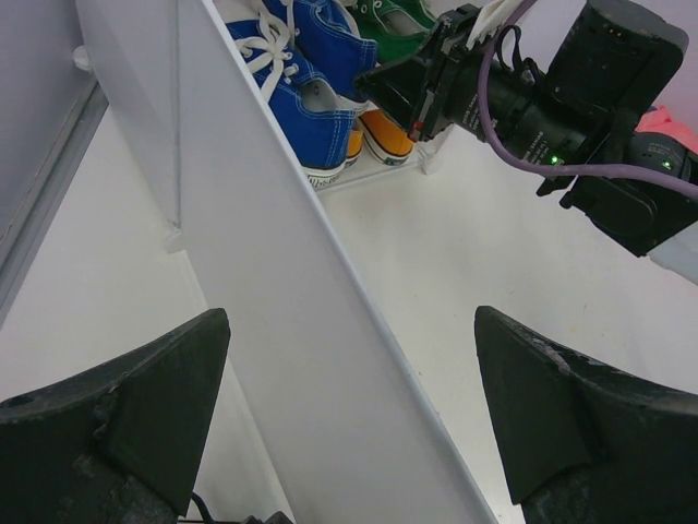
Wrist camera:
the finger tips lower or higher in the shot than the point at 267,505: Higher.
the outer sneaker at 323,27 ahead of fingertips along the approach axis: 0.34 m.
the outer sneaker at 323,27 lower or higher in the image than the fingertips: Higher.
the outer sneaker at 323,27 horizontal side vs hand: Left.
